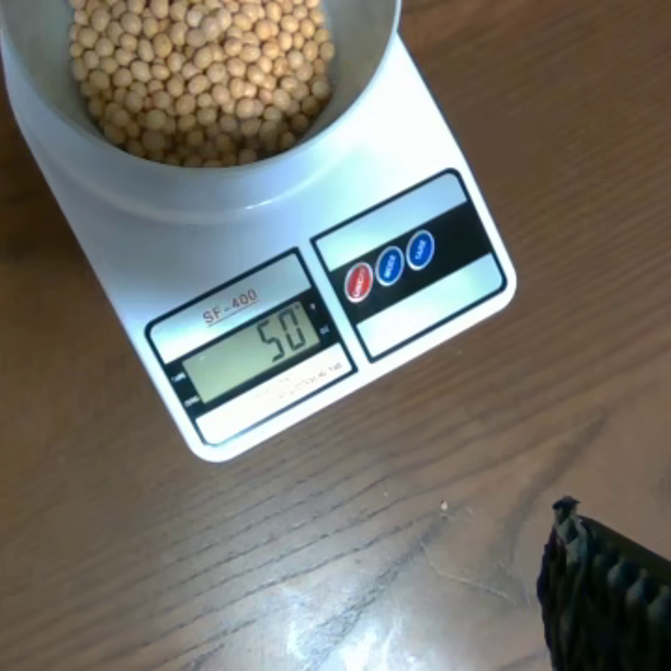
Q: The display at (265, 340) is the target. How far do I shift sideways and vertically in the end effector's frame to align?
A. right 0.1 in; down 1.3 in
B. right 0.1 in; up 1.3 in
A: A.
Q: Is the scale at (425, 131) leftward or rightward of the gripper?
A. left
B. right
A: B.
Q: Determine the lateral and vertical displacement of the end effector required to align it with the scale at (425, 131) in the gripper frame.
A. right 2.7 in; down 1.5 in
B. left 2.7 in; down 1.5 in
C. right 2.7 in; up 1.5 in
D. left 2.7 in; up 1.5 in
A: C.
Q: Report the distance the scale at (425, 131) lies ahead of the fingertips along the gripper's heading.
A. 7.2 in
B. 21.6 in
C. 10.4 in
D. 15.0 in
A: A.
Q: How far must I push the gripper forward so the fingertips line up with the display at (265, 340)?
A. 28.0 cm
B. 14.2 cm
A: B.
